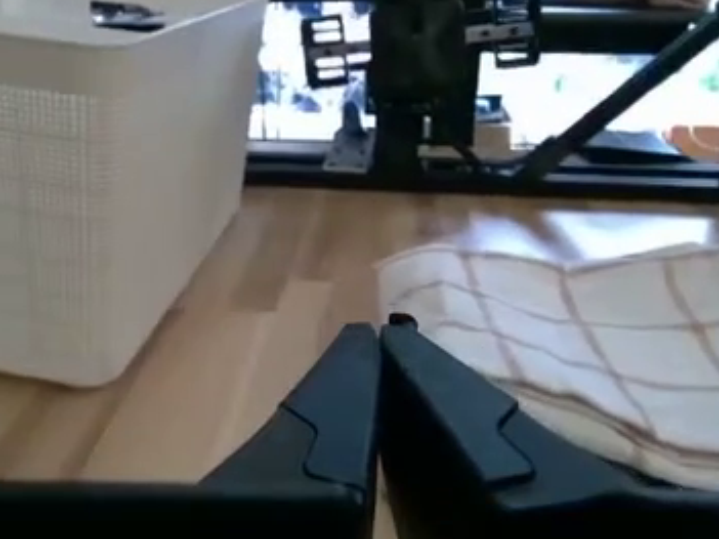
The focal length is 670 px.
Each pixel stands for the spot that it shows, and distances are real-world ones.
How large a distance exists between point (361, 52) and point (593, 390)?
338mm

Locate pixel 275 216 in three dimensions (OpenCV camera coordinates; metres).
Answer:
(-0.090, -0.057, 0.698)

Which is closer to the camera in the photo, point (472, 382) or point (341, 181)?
point (472, 382)

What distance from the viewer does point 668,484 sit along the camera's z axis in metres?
0.32

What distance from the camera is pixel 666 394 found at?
362 millimetres

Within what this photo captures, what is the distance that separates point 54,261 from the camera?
36.9cm

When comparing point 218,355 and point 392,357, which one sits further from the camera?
point 218,355

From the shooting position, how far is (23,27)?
63.5 cm

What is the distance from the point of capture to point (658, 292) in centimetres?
43.9

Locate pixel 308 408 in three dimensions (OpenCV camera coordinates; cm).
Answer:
(-0.6, 1.5, 7.4)

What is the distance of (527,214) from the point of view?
71.9cm

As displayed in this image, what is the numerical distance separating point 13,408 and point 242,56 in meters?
0.33

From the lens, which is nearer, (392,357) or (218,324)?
(392,357)

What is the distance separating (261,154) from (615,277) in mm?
501

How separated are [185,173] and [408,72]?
0.631ft

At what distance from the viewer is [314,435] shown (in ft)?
0.22

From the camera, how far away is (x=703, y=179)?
793mm
